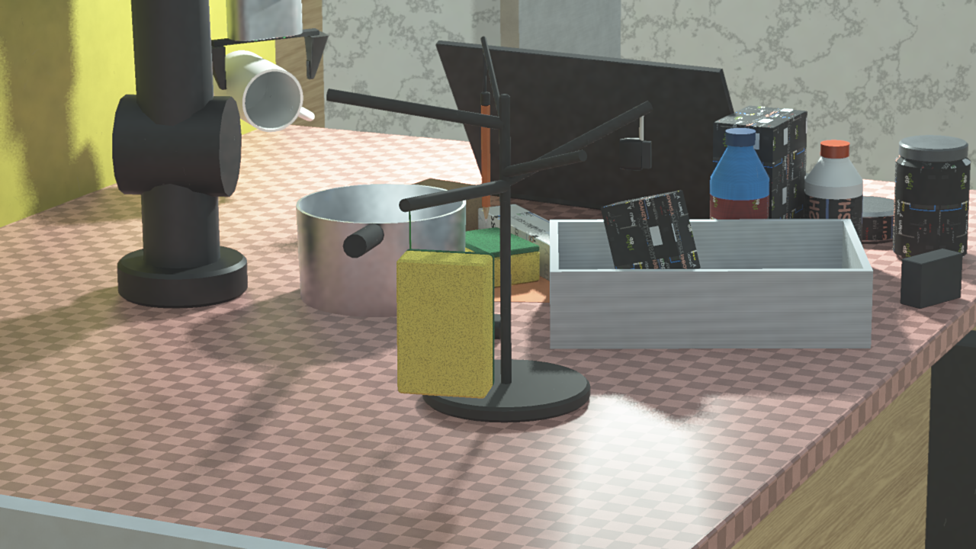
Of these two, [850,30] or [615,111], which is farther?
[850,30]

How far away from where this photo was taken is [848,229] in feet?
9.004

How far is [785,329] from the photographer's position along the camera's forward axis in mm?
2610

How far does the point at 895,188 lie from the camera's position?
9.569 ft

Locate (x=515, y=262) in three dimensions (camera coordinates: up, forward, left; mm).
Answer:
(12, 2831, -27)

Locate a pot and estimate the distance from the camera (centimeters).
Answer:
(376, 269), 271.6 centimeters

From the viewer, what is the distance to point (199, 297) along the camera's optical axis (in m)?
2.763

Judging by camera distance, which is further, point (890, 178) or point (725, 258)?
point (890, 178)

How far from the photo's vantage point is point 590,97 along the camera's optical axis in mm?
3028

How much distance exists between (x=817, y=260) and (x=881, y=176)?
3225 millimetres

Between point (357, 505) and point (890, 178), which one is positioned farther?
point (890, 178)

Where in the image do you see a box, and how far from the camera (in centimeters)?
(931, 278), 274.5 centimeters

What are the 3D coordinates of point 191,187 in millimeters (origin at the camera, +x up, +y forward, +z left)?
(86, 2758, 293)

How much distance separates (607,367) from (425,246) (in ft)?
0.857

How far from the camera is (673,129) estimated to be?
3.002 metres

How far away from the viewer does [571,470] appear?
89.97 inches

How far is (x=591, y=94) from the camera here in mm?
3023

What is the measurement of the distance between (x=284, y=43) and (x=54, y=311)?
2.321m

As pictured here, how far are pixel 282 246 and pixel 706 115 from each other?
0.475m
